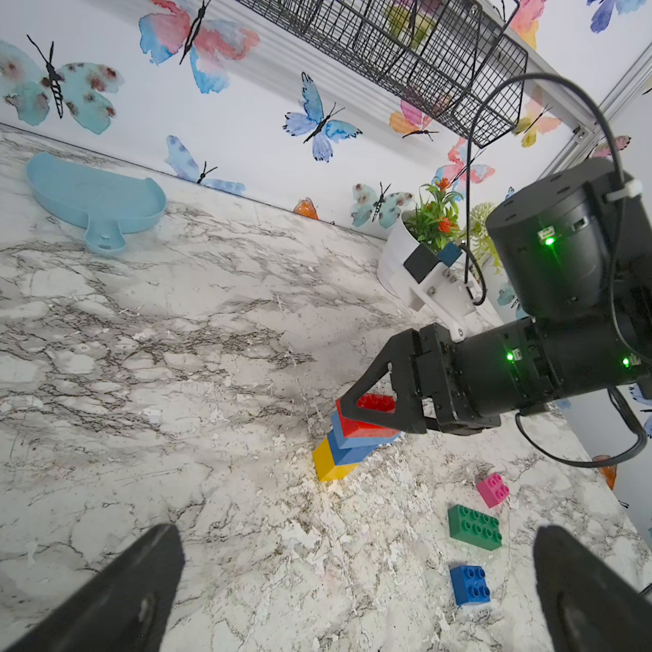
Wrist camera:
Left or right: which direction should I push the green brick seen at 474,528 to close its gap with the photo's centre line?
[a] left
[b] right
a
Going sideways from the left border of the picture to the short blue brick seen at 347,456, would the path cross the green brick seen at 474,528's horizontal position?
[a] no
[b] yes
a
